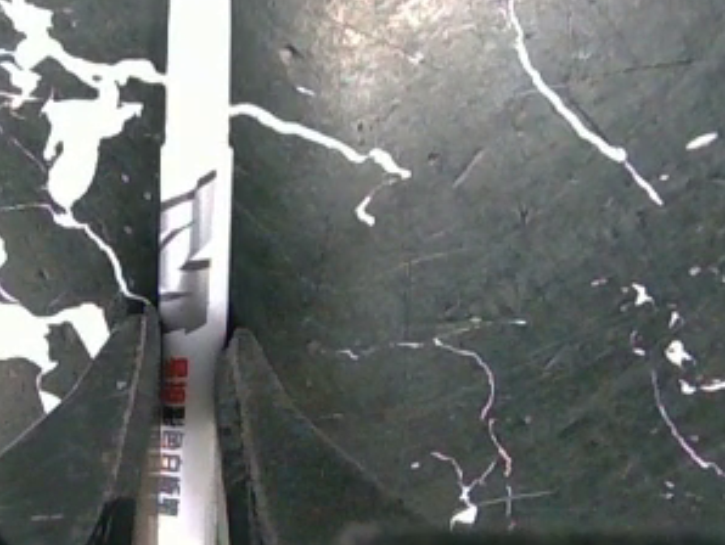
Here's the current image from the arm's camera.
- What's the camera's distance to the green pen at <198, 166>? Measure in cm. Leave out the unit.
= 12.6
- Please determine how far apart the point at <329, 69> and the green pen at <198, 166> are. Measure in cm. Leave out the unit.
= 2.3
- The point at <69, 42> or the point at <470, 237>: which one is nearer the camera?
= point at <69, 42>
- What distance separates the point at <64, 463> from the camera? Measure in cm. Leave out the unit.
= 8.8
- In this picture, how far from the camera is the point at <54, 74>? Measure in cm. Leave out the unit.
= 12.5
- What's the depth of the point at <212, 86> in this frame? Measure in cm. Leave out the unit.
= 12.3
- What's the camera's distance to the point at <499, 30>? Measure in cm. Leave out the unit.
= 13.4
